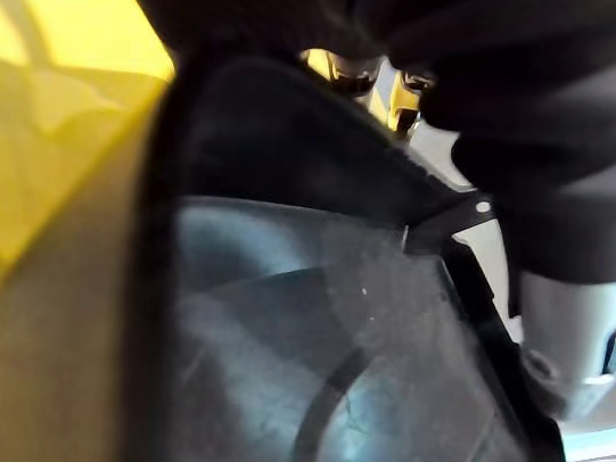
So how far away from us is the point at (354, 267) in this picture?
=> 101 mm
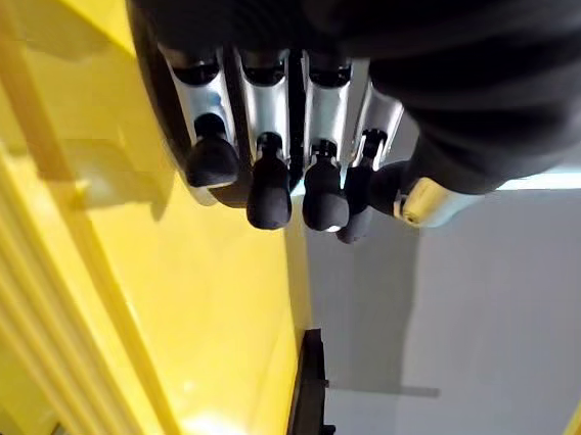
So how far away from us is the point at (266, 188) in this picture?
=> 111 mm
